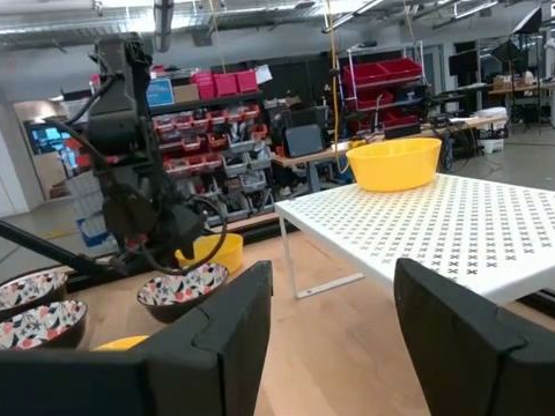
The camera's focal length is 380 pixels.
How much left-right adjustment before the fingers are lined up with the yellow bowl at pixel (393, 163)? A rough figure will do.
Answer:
right: 104 millimetres
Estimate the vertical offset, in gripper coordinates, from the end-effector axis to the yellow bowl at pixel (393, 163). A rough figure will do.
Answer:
down: 45 millimetres
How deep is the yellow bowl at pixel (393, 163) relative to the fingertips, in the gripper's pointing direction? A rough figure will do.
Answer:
roughly 330 millimetres
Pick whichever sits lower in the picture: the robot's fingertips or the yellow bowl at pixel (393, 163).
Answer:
the robot's fingertips
